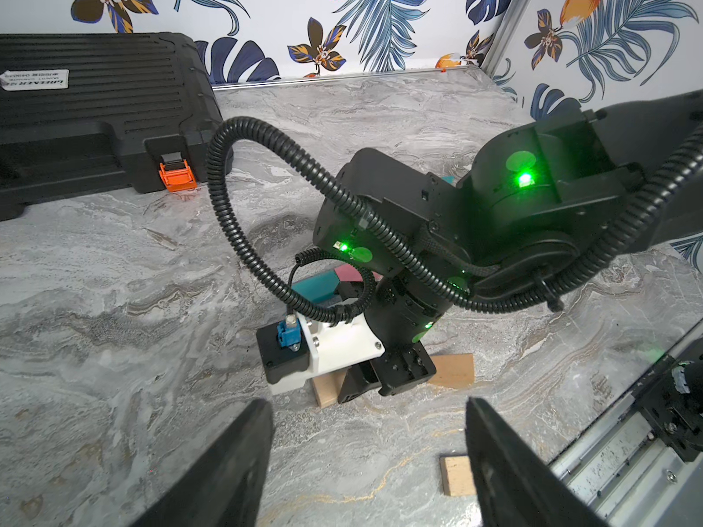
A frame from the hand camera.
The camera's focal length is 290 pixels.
- What's the fingertip-to-target distance if the target is the plain wood block @ (x=325, y=394)? No need to be exact. Don't use digits.
- Two hundred fifteen millimetres
- How much farther forward along the gripper's pointing direction is the plain wooden block @ (x=457, y=474) than the fingertips? No need to be exact. Don't use digits.
- One hundred six millimetres
- left or right of the gripper, the plain wooden block @ (x=457, y=474)?
- Right
- quick one: wrist camera frame, up or down for the fingers to point at the plain wooden block @ (x=457, y=474)
- Down
